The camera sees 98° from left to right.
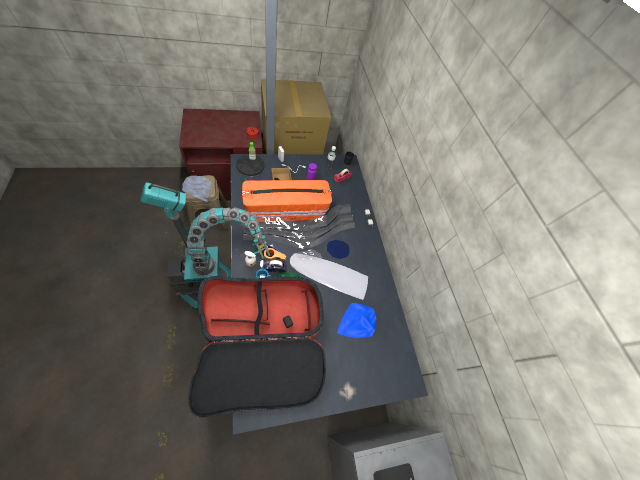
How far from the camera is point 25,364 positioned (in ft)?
7.101

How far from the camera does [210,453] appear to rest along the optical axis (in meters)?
2.076

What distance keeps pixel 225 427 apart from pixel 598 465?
220.0cm

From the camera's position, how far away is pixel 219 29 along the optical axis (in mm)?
2177

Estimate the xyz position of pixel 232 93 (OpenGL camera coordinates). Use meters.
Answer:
(-0.830, 1.390, -2.640)

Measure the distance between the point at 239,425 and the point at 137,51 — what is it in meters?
2.798

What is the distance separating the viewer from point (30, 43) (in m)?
2.068

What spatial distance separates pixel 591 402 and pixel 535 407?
22.5 centimetres

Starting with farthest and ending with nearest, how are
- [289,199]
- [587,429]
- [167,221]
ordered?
[167,221] > [289,199] > [587,429]

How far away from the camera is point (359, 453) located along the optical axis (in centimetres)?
151.0

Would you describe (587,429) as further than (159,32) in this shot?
No

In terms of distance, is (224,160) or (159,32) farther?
(224,160)

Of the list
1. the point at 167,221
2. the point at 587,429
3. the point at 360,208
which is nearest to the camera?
the point at 587,429

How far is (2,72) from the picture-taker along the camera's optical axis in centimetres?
220.1

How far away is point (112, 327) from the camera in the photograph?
7.819 feet

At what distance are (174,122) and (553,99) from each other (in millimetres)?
3016

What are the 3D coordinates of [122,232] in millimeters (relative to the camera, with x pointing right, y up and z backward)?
(-1998, 76, -2814)

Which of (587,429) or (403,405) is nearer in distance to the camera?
(587,429)

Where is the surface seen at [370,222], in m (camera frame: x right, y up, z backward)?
(0.413, 0.143, -2.274)

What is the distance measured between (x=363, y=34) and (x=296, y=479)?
3595 mm

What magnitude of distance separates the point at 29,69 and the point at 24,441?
279.0 centimetres

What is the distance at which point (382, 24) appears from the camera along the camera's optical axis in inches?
80.62

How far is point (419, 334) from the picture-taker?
1812 millimetres
